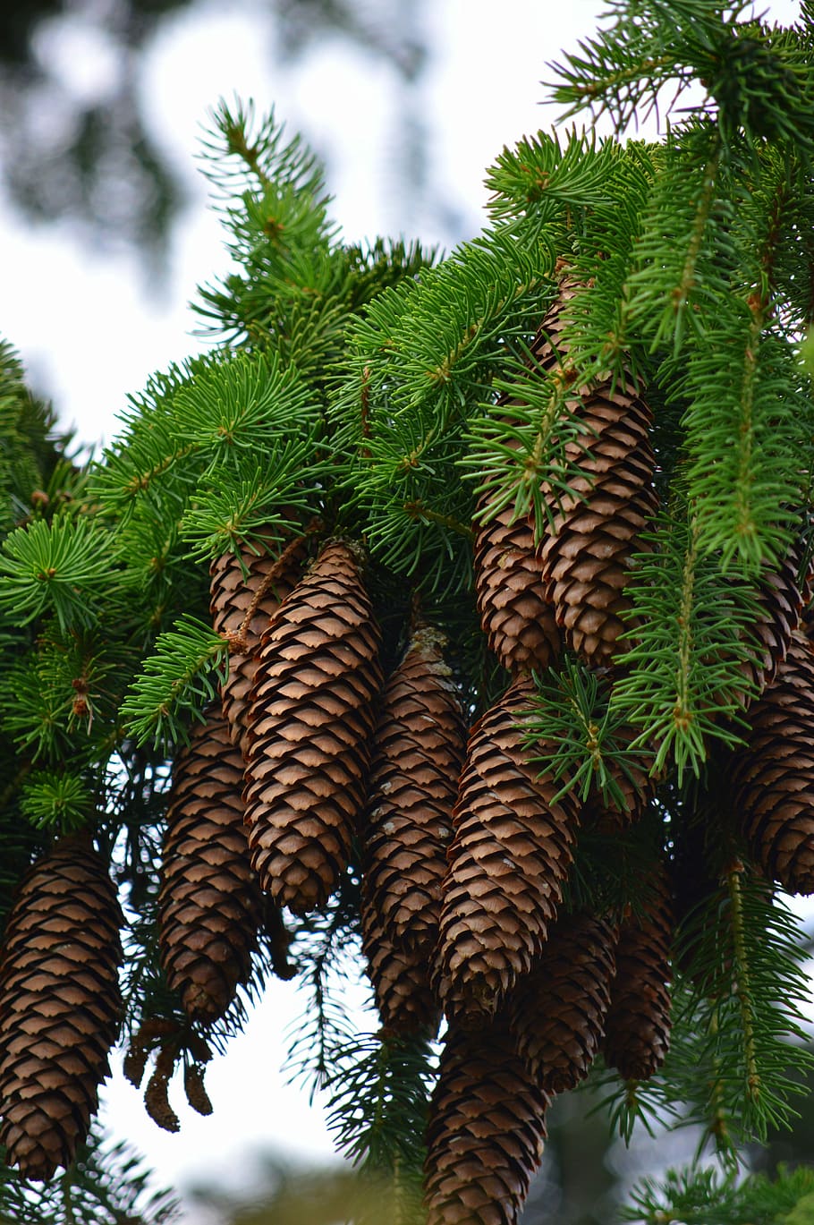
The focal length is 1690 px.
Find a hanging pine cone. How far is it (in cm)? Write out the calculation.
Pixel: (597, 501)
Endpoints: (572, 281), (597, 663)
Apparent size = sqrt((597 - 572)**2 + (663 - 281)**2) = 383 px
Real size ~ 13.5 cm
Depth = focal length * real size / apparent size = 1690 * 13.5 / 383 = 59.6 cm
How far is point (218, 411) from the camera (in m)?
0.669
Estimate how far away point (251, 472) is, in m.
0.675
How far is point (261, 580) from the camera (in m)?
0.688
